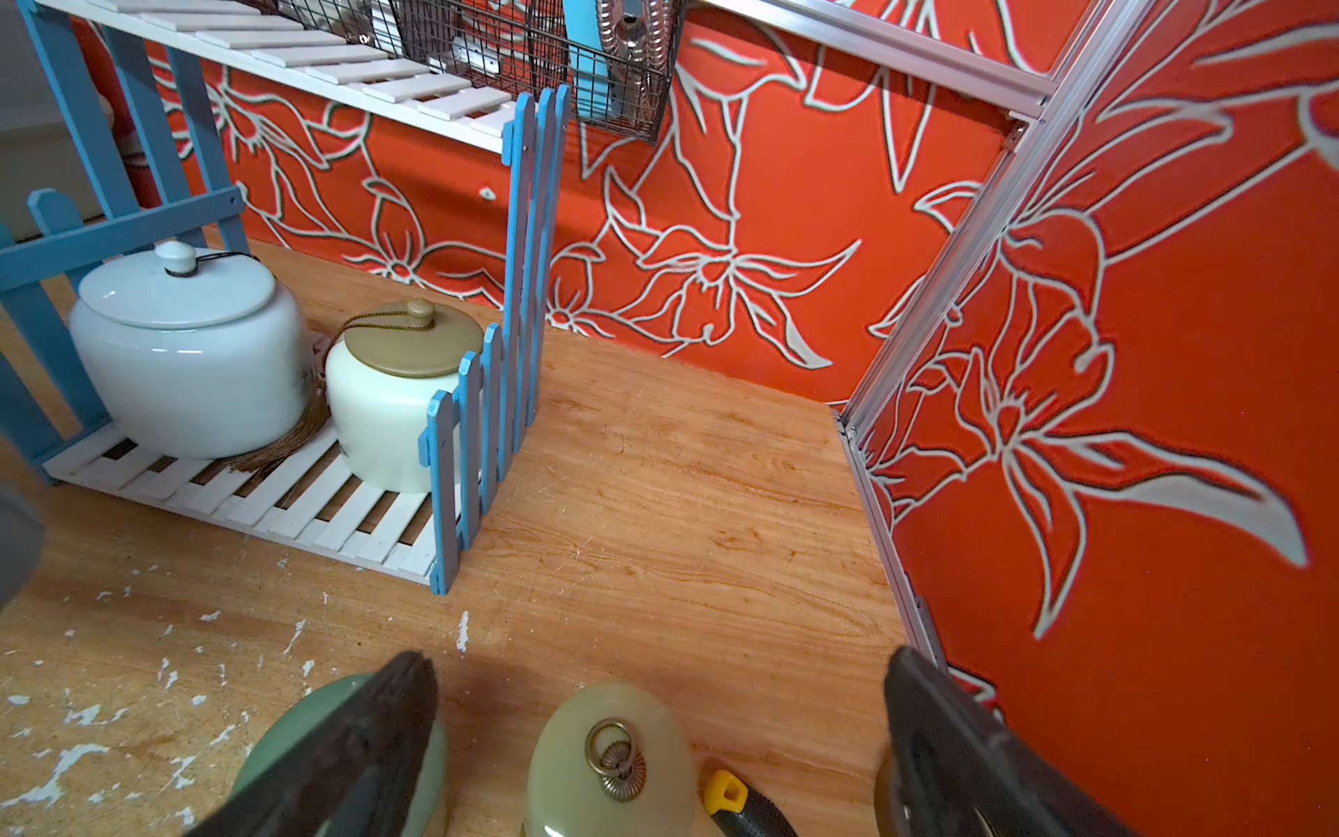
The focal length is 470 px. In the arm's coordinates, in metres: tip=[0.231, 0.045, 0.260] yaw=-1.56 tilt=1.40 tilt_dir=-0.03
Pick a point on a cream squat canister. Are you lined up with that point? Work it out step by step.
Cream squat canister: pixel (391, 413)
Spot straight below the gripper: below the image
Error right in the image ≈ -0.162 m
Error up in the image ≈ 0.222 m
Image right, in the arm's axes = (cos(yaw), sin(yaw)) = (cos(-1.56), sin(-1.56)) = (0.011, -1.000)
Image up, in the arm's axes = (-sin(yaw), cos(yaw)) = (1.000, 0.011)
Move = error right × image right + error up × image up = -0.162 × (0.011, -1.000) + 0.222 × (1.000, 0.011) = (0.220, 0.164) m
Target = tip + move = (0.231, 0.045) + (0.220, 0.164) = (0.451, 0.209) m
Distance to move = √(0.220² + 0.164²) = 0.274 m
Lined up (within 0.02 m)? 0.274 ≥ 0.02, so no
